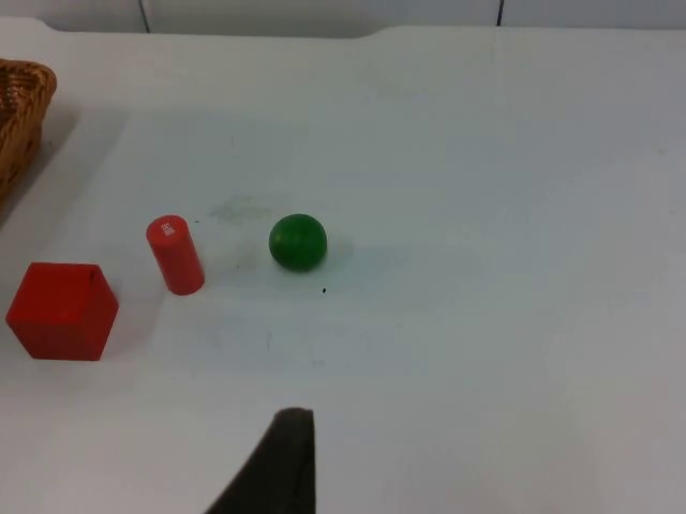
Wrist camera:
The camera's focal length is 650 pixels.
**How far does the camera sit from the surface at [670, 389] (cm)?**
42.9

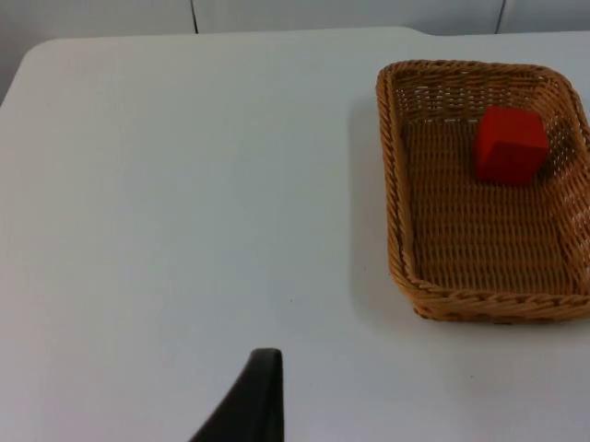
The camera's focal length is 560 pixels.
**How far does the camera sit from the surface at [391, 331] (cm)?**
44.9

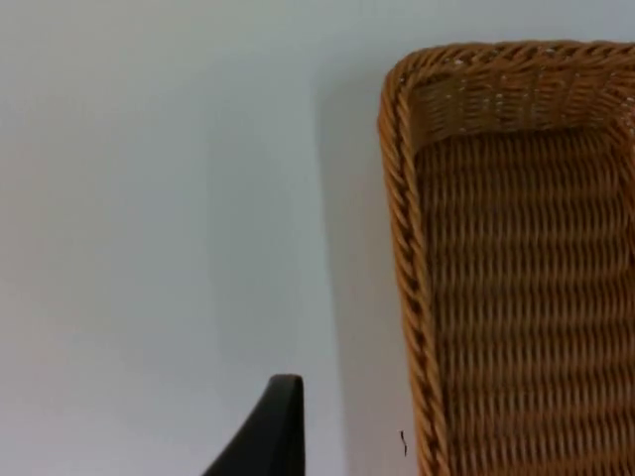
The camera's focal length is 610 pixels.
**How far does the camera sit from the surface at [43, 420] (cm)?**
31.4

